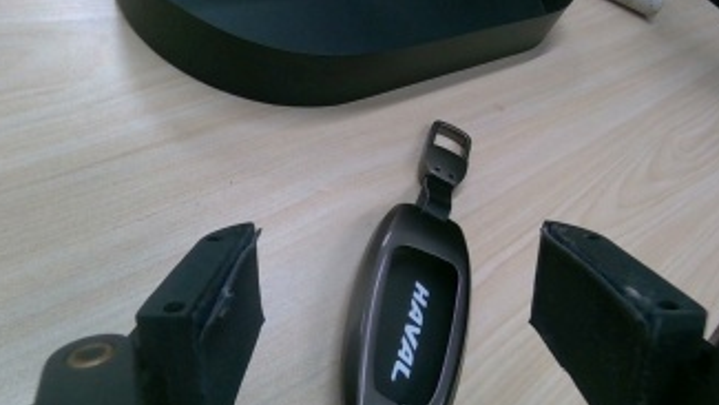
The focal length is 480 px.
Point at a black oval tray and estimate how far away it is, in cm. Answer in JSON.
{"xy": [301, 32], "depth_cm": 24.2}
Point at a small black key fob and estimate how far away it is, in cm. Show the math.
Pixel: (408, 310)
Opposite edges: (359, 278), (468, 295)
Size in pixels = √((468 − 359)² + (295 − 278)²) = 110 px
Real size ≈ 3.9 cm
Depth = focal length × real size ÷ size in pixels = 480 × 3.9 ÷ 110 = 17.0 cm
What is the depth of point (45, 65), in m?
0.184
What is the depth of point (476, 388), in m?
0.166
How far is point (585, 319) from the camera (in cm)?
8.2
